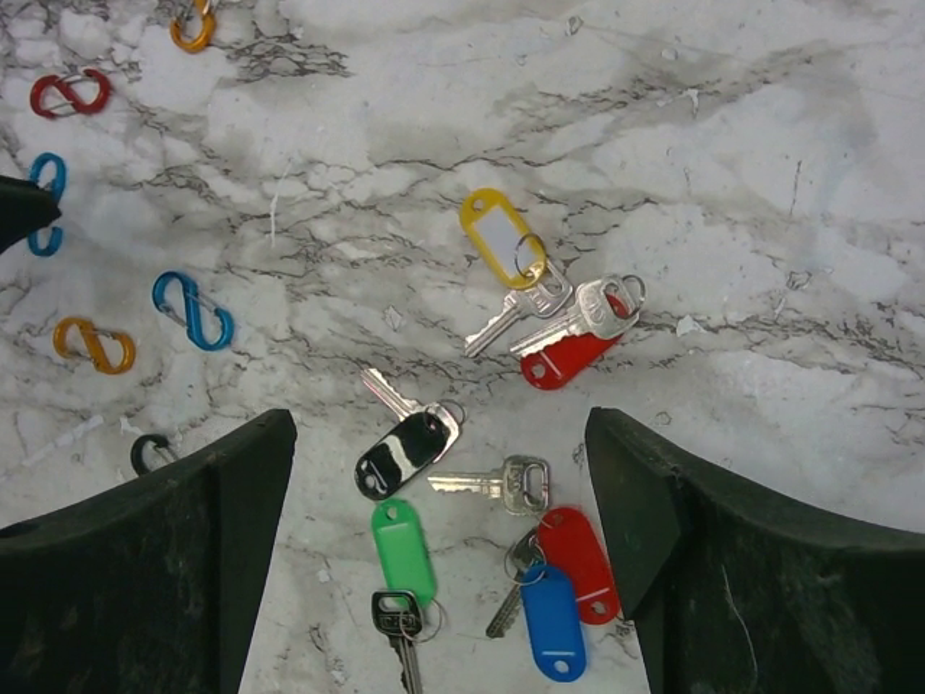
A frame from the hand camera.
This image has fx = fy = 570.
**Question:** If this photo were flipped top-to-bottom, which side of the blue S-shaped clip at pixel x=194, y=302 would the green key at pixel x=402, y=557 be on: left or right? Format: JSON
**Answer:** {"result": "right"}

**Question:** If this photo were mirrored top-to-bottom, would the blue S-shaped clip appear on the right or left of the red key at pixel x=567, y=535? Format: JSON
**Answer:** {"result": "left"}

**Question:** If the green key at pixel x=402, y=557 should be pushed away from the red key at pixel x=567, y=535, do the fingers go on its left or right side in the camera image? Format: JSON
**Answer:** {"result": "right"}

